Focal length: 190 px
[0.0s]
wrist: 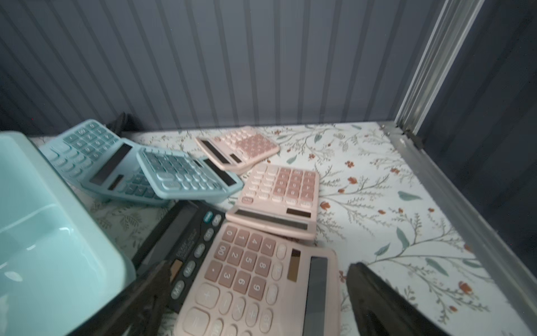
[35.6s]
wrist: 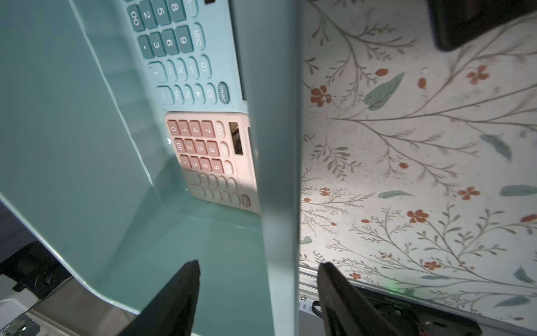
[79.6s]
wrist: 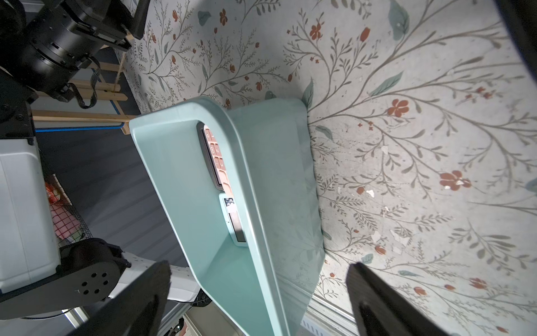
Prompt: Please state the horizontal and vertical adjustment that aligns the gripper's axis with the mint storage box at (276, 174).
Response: 1.3 cm right / 0.5 cm up.

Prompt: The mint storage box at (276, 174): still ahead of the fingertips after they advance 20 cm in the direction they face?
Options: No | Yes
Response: No

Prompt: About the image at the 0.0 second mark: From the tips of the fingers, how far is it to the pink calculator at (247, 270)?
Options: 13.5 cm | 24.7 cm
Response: 13.5 cm

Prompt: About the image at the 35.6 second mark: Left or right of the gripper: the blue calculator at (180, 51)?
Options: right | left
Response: left

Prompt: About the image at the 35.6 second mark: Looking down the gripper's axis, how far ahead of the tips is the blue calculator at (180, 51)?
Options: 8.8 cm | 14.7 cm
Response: 14.7 cm

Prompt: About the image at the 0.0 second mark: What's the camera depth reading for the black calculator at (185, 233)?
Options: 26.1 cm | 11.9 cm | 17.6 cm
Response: 26.1 cm

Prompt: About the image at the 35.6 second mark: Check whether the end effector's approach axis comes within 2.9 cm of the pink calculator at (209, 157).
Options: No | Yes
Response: No

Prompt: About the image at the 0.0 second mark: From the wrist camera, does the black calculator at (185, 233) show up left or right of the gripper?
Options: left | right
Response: left

